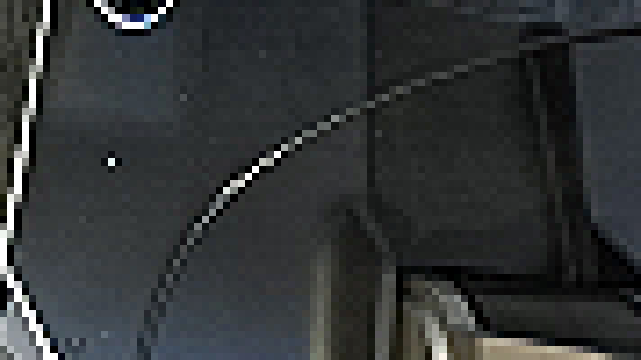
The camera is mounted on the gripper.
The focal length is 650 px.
the spot at (183, 169) range from camera: 0.414 meters
estimated depth of the spot at (313, 97): 0.460 meters
measured depth of the spot at (140, 61): 0.421 meters
the spot at (82, 241) distance from viewpoint: 0.383 meters
the spot at (313, 97) → the spot at (586, 356) length: 0.256 meters
